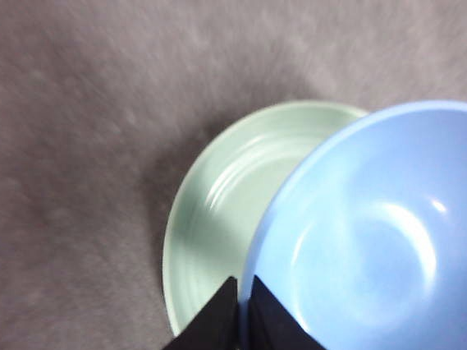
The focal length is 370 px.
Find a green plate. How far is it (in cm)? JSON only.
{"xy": [230, 185], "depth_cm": 23.5}
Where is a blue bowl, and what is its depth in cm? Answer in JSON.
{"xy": [375, 246], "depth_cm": 16.4}
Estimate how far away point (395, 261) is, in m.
0.17
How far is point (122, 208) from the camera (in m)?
0.22
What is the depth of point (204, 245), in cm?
22.3
